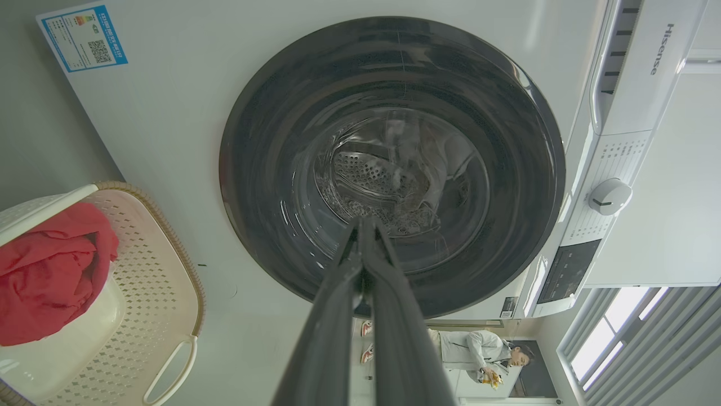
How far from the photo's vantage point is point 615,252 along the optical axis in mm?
449

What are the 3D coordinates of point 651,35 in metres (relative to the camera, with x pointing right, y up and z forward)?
(0.304, 0.190, 0.267)

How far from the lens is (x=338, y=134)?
40.2cm

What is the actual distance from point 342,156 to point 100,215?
35.9 centimetres

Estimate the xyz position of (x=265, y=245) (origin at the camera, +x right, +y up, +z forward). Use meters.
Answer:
(-0.159, -0.047, 0.448)

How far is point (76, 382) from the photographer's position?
0.383 m

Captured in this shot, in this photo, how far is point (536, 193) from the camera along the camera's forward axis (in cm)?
35.4

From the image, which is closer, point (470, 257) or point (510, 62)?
point (510, 62)

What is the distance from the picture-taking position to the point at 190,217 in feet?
1.568

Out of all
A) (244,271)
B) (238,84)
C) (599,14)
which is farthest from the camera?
(244,271)

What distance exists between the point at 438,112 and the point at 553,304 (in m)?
0.416

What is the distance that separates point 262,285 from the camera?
21.75 inches

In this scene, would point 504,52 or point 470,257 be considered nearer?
point 504,52

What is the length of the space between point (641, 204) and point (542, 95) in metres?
0.260

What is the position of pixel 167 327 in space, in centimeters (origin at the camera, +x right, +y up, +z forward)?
(-35.4, -20.2, 48.7)

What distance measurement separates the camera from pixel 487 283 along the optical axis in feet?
1.471

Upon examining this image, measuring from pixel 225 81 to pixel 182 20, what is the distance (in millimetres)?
80

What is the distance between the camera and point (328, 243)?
0.504 metres

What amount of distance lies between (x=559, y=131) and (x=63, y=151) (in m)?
0.696

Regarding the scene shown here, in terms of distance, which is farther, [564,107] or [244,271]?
[244,271]

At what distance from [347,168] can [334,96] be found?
0.134m

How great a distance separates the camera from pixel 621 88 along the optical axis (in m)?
0.296

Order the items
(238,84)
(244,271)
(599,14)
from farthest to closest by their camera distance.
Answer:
(244,271), (238,84), (599,14)
